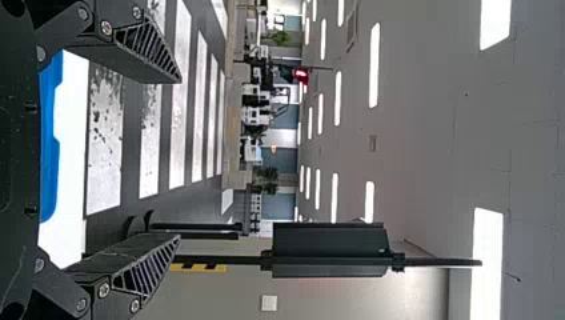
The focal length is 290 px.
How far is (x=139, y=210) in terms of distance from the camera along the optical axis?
7.976 ft

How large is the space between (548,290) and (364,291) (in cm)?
117.2

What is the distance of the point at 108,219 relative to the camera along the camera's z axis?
77.81 inches

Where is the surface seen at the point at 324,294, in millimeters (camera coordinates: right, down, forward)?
(336, 1105, 2336)

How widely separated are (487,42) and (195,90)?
3284 millimetres

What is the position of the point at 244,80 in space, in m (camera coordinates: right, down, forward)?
(-0.903, -1.822, 6.765)

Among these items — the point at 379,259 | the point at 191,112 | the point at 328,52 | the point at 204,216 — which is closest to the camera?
the point at 379,259

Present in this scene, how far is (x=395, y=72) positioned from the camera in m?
3.545

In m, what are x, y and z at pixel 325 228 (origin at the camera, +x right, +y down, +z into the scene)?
(0.257, 0.424, 1.736)

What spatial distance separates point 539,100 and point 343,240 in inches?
53.96

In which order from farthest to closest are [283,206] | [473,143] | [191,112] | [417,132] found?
[283,206]
[191,112]
[417,132]
[473,143]

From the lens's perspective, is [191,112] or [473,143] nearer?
[473,143]

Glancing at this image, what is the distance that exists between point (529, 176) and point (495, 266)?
2.116ft

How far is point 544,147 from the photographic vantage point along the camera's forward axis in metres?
1.584

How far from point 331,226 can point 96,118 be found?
5.258ft

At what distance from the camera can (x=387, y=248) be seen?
1.690 meters

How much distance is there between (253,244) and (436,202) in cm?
169.5

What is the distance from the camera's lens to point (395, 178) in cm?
345.1

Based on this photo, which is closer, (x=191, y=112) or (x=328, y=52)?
(x=191, y=112)

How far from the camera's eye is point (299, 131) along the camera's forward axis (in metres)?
12.128

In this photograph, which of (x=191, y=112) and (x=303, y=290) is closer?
(x=303, y=290)

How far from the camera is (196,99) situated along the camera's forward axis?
4.029 metres

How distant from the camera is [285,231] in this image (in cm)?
172.0
